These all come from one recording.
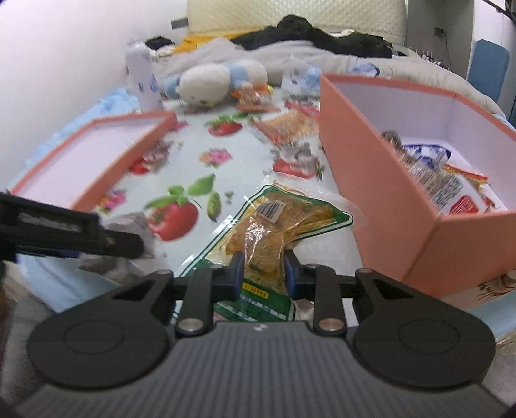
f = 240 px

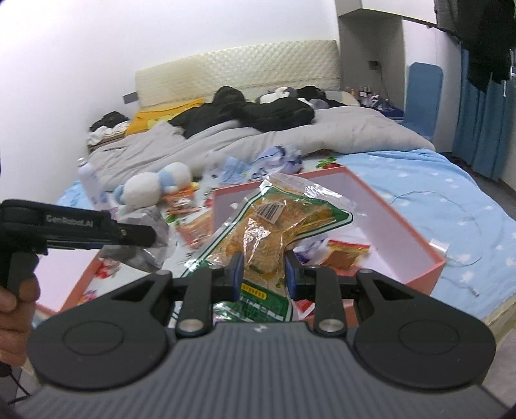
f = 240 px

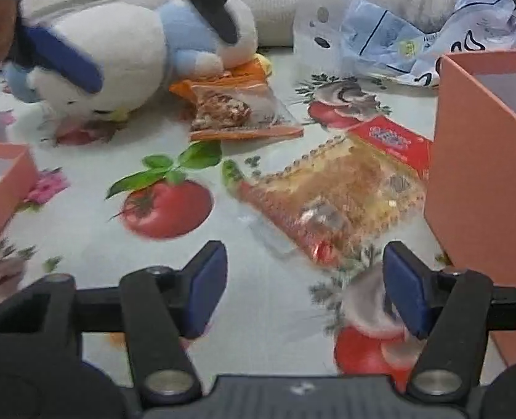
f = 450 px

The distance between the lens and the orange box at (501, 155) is 0.189m.
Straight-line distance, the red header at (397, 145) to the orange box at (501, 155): 0.179m.
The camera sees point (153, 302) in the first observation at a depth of 0.064m.
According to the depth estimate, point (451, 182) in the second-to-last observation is 0.610m from the camera.
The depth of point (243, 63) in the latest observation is 0.443m.
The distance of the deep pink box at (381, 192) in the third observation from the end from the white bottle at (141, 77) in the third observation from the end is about 0.540m.
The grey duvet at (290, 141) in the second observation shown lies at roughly 0.827m from the camera.
